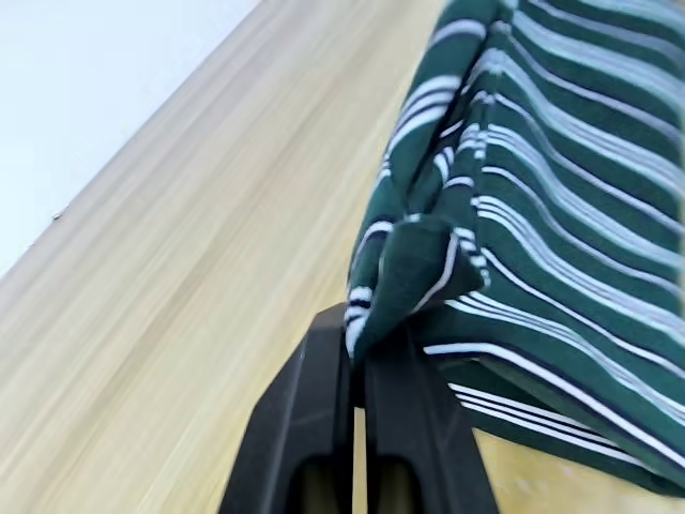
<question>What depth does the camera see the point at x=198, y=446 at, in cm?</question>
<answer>Estimated at 22.4 cm.</answer>
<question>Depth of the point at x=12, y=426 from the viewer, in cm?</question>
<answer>Maybe 33.4 cm.</answer>
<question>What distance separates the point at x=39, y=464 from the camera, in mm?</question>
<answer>I'd say 284 mm.</answer>
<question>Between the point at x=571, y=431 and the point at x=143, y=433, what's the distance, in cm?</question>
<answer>Best guess: 28.2 cm.</answer>
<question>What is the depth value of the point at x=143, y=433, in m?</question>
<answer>The point at x=143, y=433 sits about 0.251 m away.</answer>
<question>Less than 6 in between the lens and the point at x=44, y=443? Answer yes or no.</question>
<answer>no</answer>
